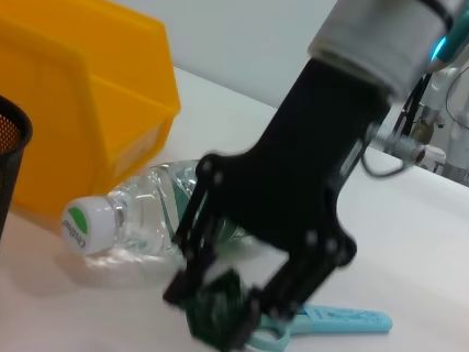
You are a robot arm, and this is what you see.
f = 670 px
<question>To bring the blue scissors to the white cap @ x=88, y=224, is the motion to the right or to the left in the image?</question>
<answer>Left</answer>
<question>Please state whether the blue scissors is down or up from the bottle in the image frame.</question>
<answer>Down</answer>
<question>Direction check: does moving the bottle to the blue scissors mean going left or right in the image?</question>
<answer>Right</answer>
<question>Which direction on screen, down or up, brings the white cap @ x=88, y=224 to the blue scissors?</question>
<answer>Down</answer>
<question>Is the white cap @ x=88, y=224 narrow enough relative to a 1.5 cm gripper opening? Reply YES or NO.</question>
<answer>NO</answer>
